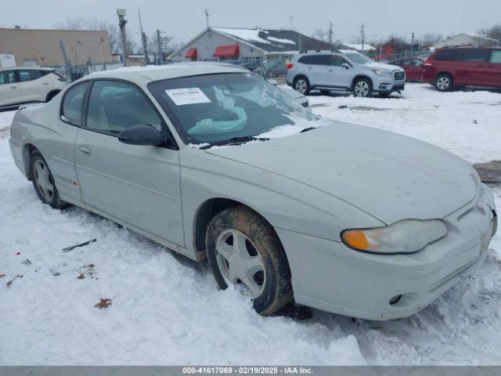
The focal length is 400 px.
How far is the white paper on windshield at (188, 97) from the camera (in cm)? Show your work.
Edge pixels: (165, 90), (211, 101)
Real size ≈ 37.8 cm
Size in the image = sqrt((211 - 165)^2 + (101 - 90)^2) = 47 px
Distance from the camera = focal length * real size / size in the image = 400 * 37.8 / 47 = 321.7 cm
